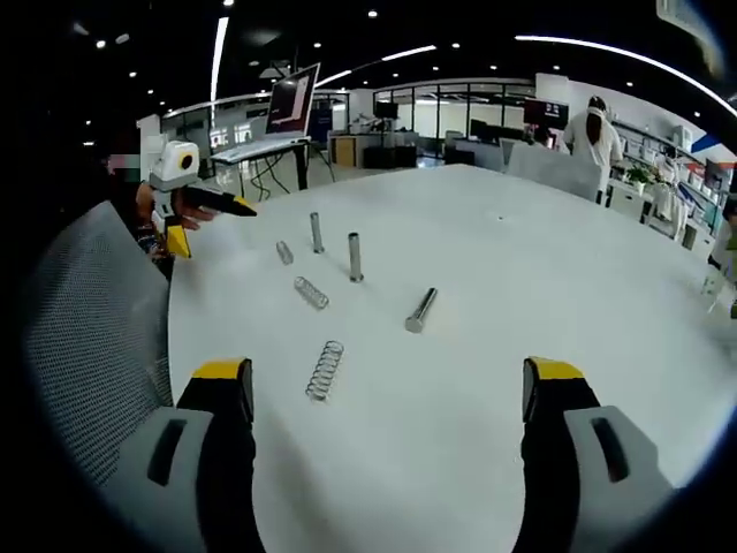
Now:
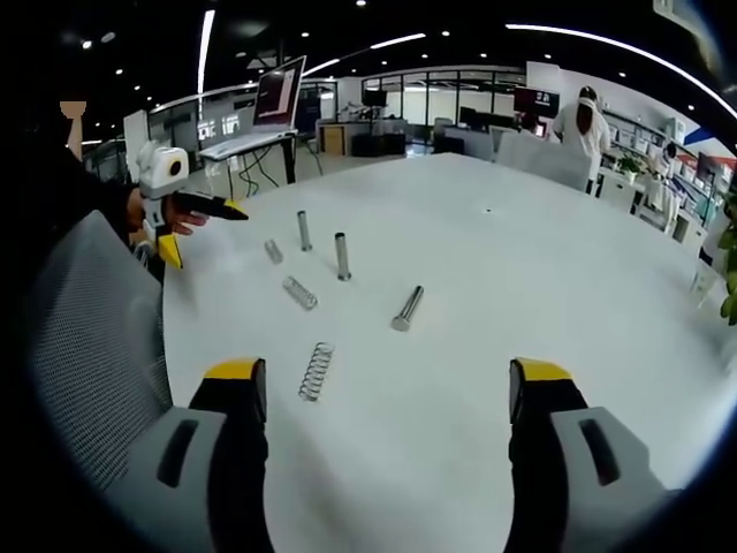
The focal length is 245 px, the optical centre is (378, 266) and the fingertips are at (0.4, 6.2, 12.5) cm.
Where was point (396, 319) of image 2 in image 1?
[409, 320]
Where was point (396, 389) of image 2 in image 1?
[408, 391]
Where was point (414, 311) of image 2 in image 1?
[428, 313]
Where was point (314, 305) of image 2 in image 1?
[326, 305]
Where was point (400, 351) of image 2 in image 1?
[412, 353]
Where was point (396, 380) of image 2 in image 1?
[409, 381]
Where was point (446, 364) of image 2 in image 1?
[459, 366]
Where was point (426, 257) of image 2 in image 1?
[438, 262]
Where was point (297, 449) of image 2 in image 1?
[300, 451]
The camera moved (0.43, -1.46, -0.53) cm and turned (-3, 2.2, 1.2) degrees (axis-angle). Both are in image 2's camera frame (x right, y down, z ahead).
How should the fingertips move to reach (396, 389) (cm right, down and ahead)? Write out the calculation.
Match in image 1: (408, 391)
Lens distortion: too large to triangulate
Estimated depth: about 18.5 cm
Right of the camera: about 1.5 cm
Down from the camera: about 10.3 cm
Offset = (right, down, depth) - fingertips = (1.5, 10.3, 18.5) - (0.4, 6.2, 12.5) = (1.1, 4.1, 6.0) cm
Would closing now pinch that exact spot? no
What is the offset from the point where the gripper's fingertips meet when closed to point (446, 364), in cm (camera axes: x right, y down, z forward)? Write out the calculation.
Match in image 1: (459, 366)
Lens distortion: small
Corrected for the turn = (459, 366) rotated by (3, -2.2, -1.2) degrees = (449, 349)
Disparity in y = 349 - 364 = -15 px
Pixels from centre = 349 - 266 = 83 px
Depth = (focal length * move down - pixels from centre * move ahead) / disparity = (245 * (-1.46) - 83 * (-0.53)) / (-15) = (-357.7 - (-43.99)) / (-15) = -313.71 / (-15) = 20.9 cm
Right of the camera: about 6.3 cm
Down from the camera: about 9.2 cm
Offset = (right, down, depth) - fingertips = (6.3, 9.2, 20.9) - (0.4, 6.2, 12.5) = (5.9, 3.0, 8.4) cm
Would closing now pinch that exact spot? no
